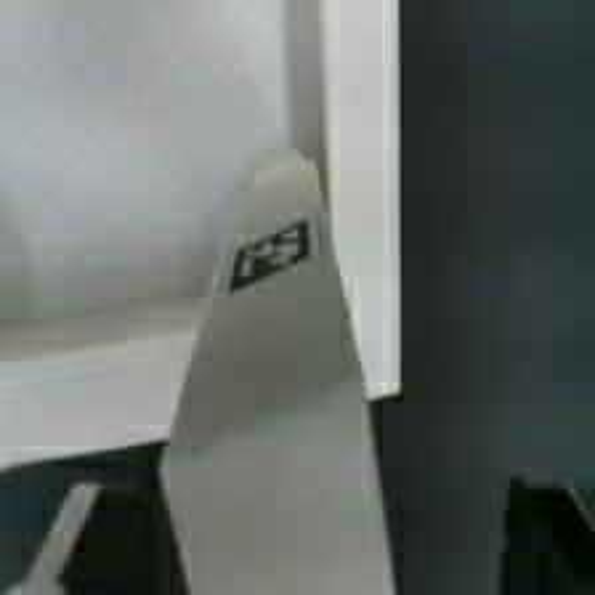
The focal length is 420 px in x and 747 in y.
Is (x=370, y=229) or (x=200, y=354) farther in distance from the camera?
(x=370, y=229)

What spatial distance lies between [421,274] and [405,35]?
0.063 meters

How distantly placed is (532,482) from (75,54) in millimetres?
256

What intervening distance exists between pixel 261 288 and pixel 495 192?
145mm

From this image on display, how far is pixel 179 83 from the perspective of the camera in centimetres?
18.3

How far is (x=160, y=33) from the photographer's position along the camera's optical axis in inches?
7.02

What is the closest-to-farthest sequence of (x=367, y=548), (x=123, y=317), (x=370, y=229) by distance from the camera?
(x=367, y=548)
(x=370, y=229)
(x=123, y=317)

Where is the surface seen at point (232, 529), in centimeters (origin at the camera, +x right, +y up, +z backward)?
(-1.1, -2.1, -6.6)

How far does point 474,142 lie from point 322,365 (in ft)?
0.501

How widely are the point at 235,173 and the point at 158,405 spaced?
6.7 cm

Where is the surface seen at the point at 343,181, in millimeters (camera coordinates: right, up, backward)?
(17, 25, -167)

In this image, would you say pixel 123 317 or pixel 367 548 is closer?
pixel 367 548

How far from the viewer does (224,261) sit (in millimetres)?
117

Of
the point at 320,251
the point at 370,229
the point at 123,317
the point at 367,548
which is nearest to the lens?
the point at 367,548

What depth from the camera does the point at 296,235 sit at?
4.51 inches

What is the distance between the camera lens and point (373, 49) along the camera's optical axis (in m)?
0.158

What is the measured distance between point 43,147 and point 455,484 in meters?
0.223

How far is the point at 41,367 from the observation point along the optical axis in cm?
17.9

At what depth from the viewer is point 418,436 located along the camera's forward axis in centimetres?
22.2

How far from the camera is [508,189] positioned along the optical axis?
19.9 centimetres

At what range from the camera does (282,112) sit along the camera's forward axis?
0.187 m

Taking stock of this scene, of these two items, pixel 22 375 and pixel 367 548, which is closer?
pixel 367 548

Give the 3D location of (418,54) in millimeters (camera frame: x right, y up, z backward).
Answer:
(51, 59, -185)
